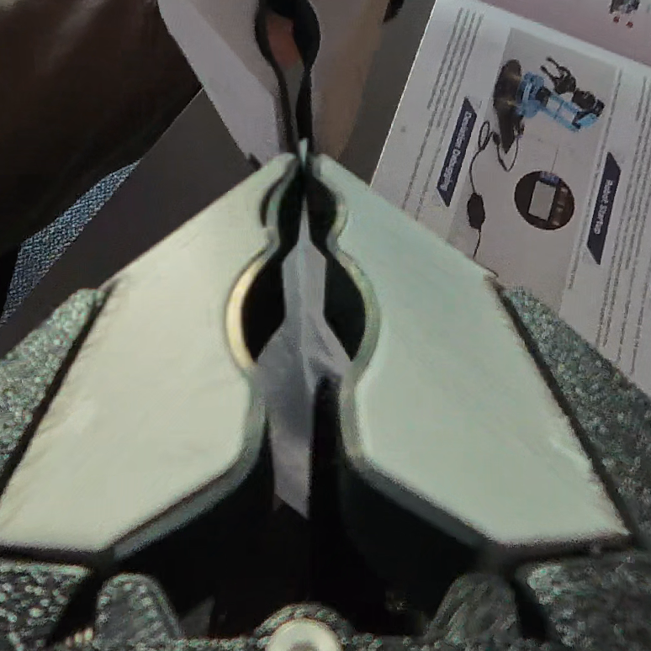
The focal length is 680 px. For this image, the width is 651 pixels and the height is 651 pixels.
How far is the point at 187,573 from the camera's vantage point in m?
0.074

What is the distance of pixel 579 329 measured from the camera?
0.367 m

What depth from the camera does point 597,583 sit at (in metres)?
0.065

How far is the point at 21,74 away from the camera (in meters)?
0.430

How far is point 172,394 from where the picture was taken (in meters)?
0.081

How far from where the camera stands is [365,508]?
7.5cm

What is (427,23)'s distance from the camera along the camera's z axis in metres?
0.387

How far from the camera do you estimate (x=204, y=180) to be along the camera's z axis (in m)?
0.349
